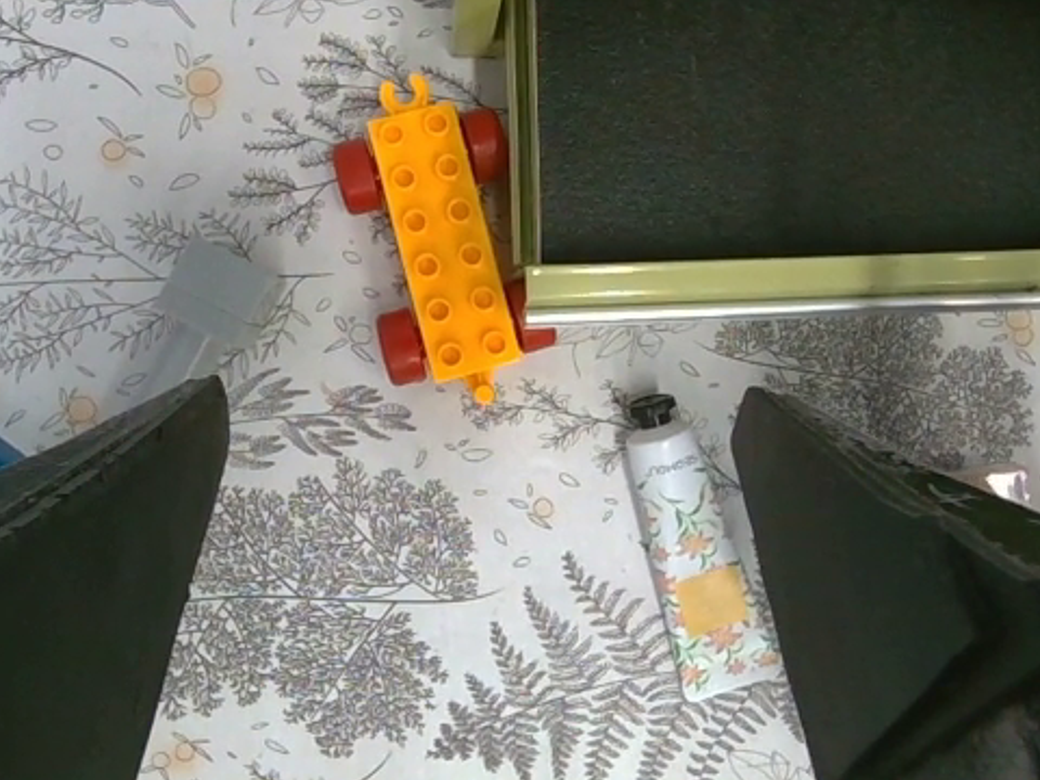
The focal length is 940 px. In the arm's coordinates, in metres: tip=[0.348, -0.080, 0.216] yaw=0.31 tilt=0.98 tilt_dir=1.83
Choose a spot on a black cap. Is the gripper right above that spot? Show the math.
Black cap: pixel (655, 408)
Spot straight below the gripper: (443, 406)
Offset right in the picture ≈ 0.075 m
Offset up in the picture ≈ -0.001 m
Picture right, in the arm's axes = (cos(yaw), sin(yaw)) = (cos(0.31), sin(0.31)) = (0.952, 0.305)
Picture up, in the arm's axes = (-sin(yaw), cos(yaw)) = (-0.305, 0.952)
Move = offset right · picture right + offset up · picture up = 0.075 · (0.952, 0.305) + (-0.001) · (-0.305, 0.952) = (0.072, 0.022) m
Target = tip + move = (0.348, -0.080) + (0.072, 0.022) = (0.420, -0.058) m
Distance to move = √(0.072² + 0.022²) = 0.075 m
Lined up (within 0.02 m)? 0.075 ≥ 0.02, so no
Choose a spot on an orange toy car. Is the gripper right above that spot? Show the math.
Orange toy car: pixel (412, 170)
Spot straight below the gripper: (443, 406)
Offset right in the picture ≈ -0.012 m
Offset up in the picture ≈ 0.081 m
Picture right, in the arm's axes = (cos(yaw), sin(yaw)) = (cos(0.31), sin(0.31)) = (0.952, 0.305)
Picture up, in the arm's axes = (-sin(yaw), cos(yaw)) = (-0.305, 0.952)
Move = offset right · picture right + offset up · picture up = -0.012 · (0.952, 0.305) + 0.081 · (-0.305, 0.952) = (-0.036, 0.073) m
Target = tip + move = (0.348, -0.080) + (-0.036, 0.073) = (0.312, -0.007) m
Distance to move = √((-0.036)² + 0.073²) = 0.081 m
Lined up (within 0.02 m)? 0.081 ≥ 0.02, so no
